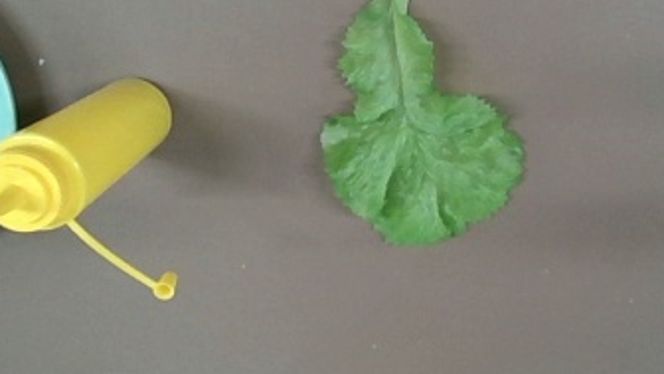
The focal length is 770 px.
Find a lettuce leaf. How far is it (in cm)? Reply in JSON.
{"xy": [425, 161], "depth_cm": 48.5}
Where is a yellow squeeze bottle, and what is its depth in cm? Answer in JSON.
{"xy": [52, 169], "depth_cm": 34.2}
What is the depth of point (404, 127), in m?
0.477
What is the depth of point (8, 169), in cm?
33.6
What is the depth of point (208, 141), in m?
0.490
